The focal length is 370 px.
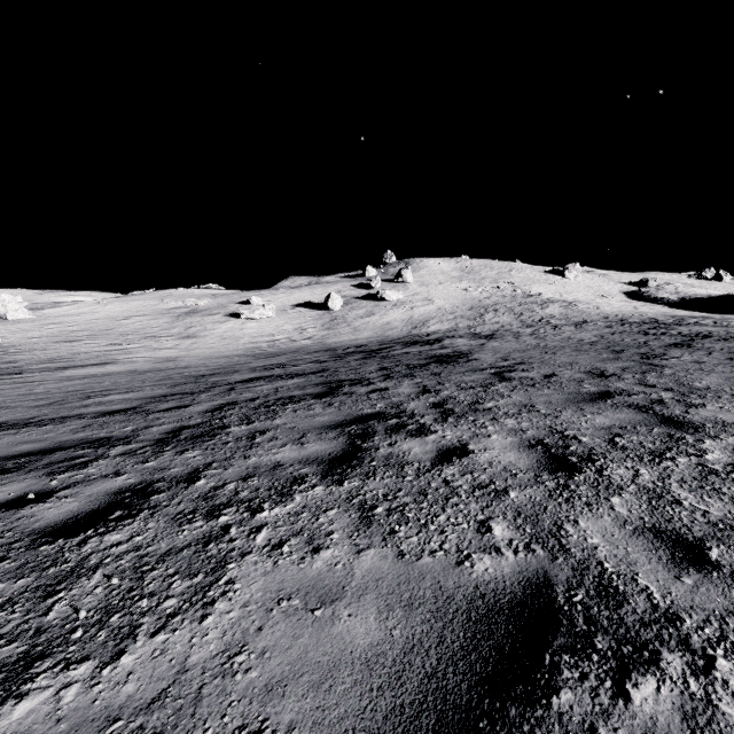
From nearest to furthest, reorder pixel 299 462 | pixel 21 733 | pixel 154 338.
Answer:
pixel 21 733 < pixel 299 462 < pixel 154 338

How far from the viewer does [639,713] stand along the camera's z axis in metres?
1.30

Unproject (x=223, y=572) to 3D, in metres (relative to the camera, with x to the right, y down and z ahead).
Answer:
(-0.85, 1.22, 2.18)

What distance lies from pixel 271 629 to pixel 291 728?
0.48 m

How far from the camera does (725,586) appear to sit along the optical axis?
1877 mm

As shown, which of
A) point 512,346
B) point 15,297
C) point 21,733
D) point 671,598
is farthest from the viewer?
point 15,297

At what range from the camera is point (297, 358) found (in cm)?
1794

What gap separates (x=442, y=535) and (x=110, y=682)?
1.83 metres

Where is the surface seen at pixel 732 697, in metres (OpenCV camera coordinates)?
(1.34, 1.21, 1.35)

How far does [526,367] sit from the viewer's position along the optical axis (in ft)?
33.2

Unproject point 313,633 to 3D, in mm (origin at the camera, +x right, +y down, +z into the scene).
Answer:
(-249, 1245, 1713)

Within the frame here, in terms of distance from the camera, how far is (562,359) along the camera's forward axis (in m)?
11.3

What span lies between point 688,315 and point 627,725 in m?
37.9

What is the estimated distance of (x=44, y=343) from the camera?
90.1 feet

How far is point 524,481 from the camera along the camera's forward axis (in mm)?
3195

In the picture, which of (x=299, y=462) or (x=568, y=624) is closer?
(x=568, y=624)

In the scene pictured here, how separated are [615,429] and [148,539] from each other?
4924 millimetres

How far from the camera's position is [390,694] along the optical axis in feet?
4.64

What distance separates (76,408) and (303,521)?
7725 mm

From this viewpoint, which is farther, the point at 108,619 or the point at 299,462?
the point at 299,462

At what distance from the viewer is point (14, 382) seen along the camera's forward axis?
13.9m

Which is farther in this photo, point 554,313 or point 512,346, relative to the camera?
point 554,313

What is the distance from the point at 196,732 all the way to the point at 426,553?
54.0 inches
